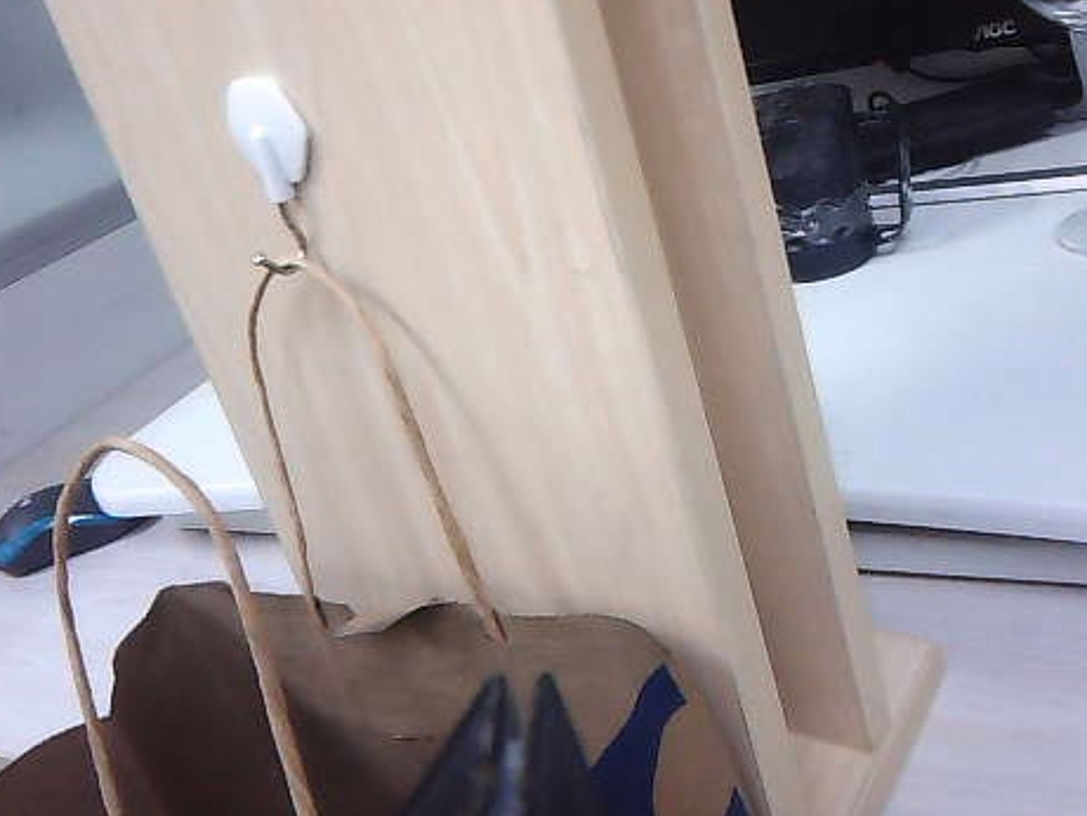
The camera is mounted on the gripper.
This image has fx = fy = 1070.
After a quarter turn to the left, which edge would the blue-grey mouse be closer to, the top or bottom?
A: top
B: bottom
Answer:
B
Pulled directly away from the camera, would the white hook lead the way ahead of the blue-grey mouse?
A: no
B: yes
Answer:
A
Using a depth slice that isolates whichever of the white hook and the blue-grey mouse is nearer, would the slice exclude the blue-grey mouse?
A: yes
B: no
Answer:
A
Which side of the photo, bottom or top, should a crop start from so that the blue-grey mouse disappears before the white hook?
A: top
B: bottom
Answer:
B
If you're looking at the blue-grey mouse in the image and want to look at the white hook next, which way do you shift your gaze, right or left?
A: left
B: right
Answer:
B
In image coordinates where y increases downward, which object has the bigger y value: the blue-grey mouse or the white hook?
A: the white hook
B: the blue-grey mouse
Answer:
B
